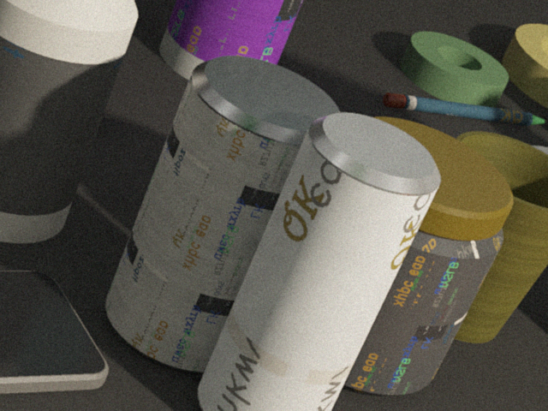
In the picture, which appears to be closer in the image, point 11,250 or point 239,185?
point 239,185

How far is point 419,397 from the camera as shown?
70.9 cm

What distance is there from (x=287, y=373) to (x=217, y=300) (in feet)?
0.169

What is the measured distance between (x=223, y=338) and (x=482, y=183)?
0.140m

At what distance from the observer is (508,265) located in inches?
29.06

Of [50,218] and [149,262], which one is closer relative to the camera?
[149,262]

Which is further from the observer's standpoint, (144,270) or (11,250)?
(11,250)

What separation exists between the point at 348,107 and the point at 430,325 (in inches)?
12.09

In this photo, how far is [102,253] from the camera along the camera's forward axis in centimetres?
71.6

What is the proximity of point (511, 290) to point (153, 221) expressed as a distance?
0.202 metres

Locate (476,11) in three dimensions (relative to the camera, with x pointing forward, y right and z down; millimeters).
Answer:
(1208, 156, -149)

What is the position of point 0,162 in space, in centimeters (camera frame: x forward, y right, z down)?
(67.3, -11.7, -1.9)

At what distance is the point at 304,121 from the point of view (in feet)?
2.016

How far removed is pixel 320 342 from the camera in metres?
0.595

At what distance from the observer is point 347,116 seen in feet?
1.954

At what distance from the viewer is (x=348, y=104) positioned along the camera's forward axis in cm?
96.4

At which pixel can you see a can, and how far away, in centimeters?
(209, 206), 61.7 centimeters

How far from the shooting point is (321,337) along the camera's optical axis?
1.947 ft
